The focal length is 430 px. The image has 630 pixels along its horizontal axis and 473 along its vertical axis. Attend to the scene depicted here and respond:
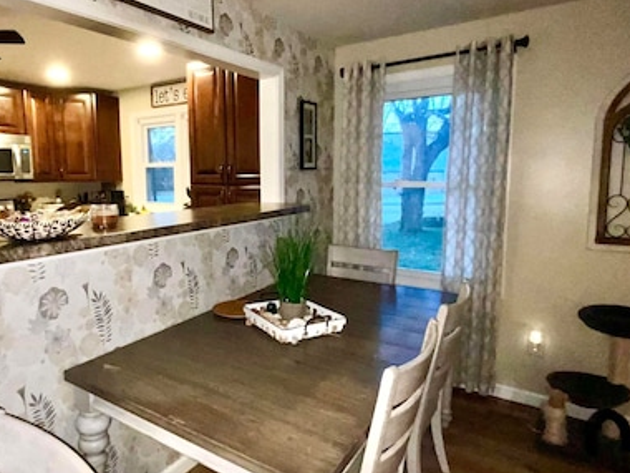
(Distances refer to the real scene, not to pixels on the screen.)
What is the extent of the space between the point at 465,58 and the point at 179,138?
8.64 ft

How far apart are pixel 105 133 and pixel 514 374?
13.3ft

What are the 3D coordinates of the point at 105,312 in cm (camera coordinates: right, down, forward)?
(-77, 28, 146)

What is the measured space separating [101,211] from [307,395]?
1.06 meters

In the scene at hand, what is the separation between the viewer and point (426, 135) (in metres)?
3.08

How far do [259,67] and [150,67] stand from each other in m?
1.57

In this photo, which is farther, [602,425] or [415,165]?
[415,165]

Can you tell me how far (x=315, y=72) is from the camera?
2.92 meters

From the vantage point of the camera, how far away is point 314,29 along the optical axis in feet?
8.74

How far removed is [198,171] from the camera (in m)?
3.08

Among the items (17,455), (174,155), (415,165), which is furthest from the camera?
(174,155)

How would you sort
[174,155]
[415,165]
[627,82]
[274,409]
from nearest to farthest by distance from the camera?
1. [274,409]
2. [627,82]
3. [415,165]
4. [174,155]

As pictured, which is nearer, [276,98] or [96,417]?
[96,417]

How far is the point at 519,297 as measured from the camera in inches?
114

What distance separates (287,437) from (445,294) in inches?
56.2

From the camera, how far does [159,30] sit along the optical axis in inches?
64.8

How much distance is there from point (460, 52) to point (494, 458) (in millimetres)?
2230

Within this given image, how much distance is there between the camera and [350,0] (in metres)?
2.27

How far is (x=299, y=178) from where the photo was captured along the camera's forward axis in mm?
2828

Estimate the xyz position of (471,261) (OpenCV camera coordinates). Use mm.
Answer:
(913, 144, 2894)

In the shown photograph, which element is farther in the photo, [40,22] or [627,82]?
[627,82]

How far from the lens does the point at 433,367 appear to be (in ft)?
4.91

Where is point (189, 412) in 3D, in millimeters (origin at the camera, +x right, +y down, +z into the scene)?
(-342, 470, 1127)
